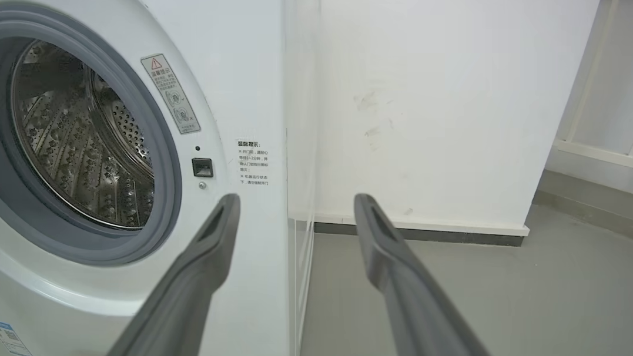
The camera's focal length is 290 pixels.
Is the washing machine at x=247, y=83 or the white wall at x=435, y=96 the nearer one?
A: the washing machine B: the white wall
A

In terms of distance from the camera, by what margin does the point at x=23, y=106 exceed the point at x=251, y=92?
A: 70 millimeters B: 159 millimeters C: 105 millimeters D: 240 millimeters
B

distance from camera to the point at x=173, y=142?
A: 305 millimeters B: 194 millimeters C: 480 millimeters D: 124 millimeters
A

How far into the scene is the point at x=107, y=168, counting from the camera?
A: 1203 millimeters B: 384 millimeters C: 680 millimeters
C

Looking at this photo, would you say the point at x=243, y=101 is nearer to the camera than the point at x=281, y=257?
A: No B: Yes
B

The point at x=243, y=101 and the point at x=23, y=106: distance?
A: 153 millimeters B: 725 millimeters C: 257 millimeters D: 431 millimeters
D

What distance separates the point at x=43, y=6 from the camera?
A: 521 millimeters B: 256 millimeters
B

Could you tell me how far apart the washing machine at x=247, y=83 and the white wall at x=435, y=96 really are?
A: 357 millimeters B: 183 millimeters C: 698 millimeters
C

